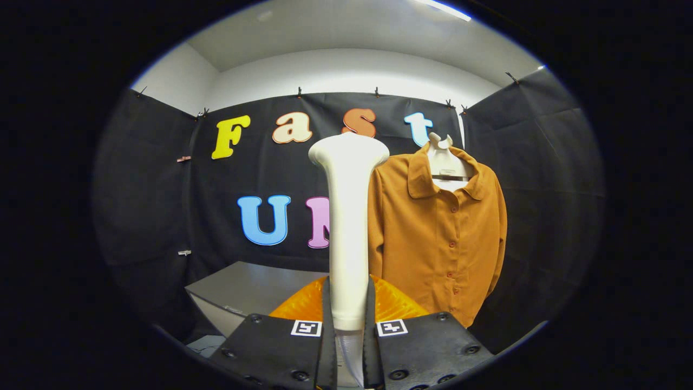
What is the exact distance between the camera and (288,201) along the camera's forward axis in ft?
2.969

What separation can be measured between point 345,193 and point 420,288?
0.407m

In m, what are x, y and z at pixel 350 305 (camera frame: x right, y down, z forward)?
(0.000, 0.080, 0.102)

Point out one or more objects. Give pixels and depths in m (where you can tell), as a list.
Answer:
- collar (421, 181): 0.392 m
- tall cream-white plastic garment steamer (348, 227): 0.126 m
- pale hanger (445, 162)

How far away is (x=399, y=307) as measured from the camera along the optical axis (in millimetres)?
83

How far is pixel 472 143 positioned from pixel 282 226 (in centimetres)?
135.8

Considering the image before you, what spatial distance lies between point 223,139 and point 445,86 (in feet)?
5.733

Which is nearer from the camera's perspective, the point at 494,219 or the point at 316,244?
the point at 494,219

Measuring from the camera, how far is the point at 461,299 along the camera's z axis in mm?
370

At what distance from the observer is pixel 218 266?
32.37 inches

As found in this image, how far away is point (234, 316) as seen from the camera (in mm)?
249

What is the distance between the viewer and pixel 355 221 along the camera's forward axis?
0.128 meters

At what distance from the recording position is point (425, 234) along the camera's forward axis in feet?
1.294

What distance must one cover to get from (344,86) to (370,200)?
42.05 inches

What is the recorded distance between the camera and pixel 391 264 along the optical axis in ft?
1.268

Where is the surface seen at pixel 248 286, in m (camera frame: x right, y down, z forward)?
(-0.302, 0.287, 0.404)

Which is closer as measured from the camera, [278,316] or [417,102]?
[278,316]

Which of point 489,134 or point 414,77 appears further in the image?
point 414,77
